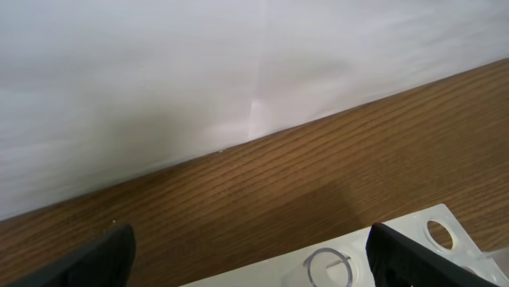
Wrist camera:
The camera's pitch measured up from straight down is 36°.
